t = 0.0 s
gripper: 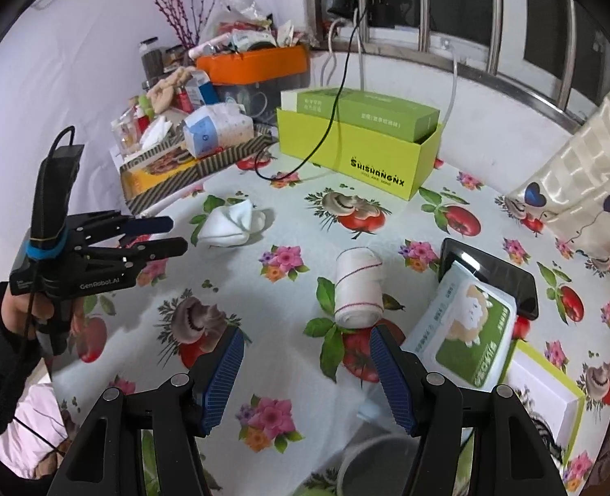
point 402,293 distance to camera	25.4 centimeters.
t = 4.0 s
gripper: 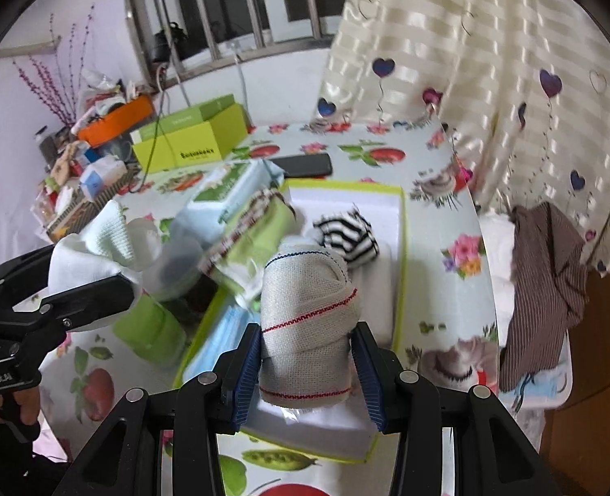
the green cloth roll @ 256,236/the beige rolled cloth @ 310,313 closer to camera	The beige rolled cloth.
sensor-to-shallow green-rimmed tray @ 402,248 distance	22.2 centimeters.
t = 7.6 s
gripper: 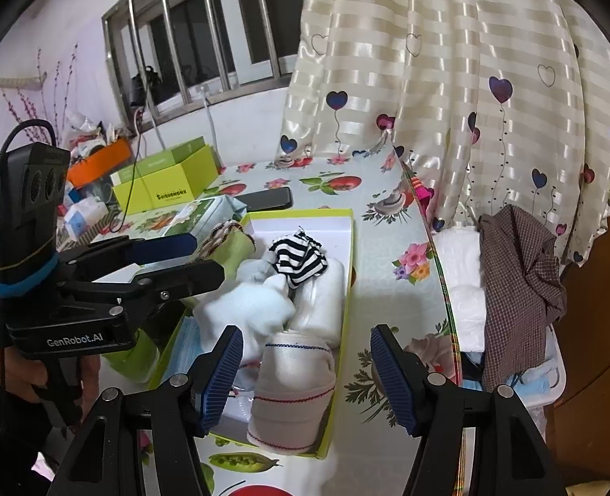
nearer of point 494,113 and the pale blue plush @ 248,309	The pale blue plush @ 248,309.
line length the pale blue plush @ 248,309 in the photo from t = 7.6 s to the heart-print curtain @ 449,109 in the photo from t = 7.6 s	54.8 centimeters.
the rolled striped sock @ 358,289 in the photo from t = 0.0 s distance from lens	21.3 centimeters.
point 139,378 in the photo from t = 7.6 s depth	18.6 centimeters.
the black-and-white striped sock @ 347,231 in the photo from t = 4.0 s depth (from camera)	20.0 centimeters.
